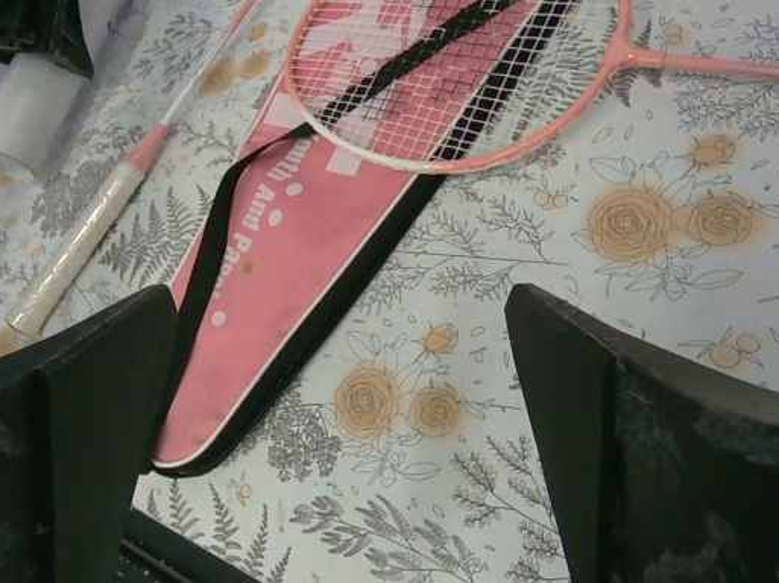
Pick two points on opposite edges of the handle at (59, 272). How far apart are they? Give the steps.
True size ≈ 16.3 cm
Opposite edges: (18, 330), (135, 167)
Apparent size = √((135 - 18)² + (330 - 167)²) = 201 px
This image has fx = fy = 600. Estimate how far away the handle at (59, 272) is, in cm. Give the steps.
Depth = focal length · true size / apparent size = 600 · 16.3 / 201 = 48.7 cm
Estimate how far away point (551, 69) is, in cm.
37.1
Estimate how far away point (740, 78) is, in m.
0.313
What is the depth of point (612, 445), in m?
0.093
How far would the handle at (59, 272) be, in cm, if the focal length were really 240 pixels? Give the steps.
Depth = focal length · true size / apparent size = 240 · 16.3 / 201 = 19.5 cm
